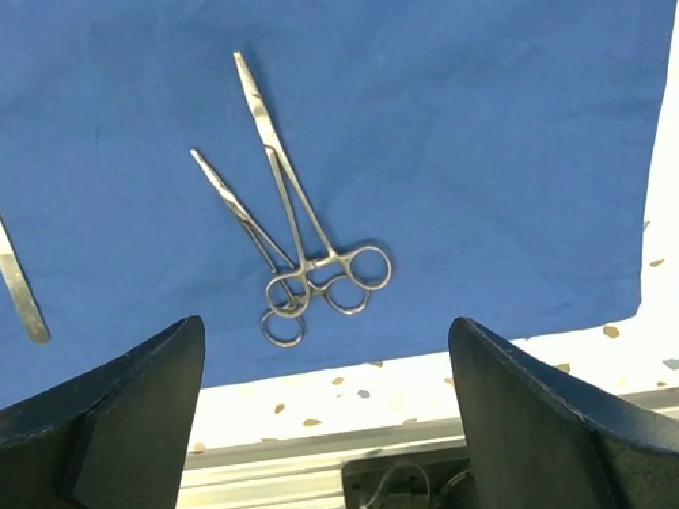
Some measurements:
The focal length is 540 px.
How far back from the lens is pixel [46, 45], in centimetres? 22.8 centimetres
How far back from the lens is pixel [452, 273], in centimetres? 29.8 centimetres
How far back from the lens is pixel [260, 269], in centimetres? 28.7 centimetres
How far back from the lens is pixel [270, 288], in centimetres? 29.4 centimetres
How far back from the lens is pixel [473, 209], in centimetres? 28.1 centimetres
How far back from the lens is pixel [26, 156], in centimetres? 25.1 centimetres
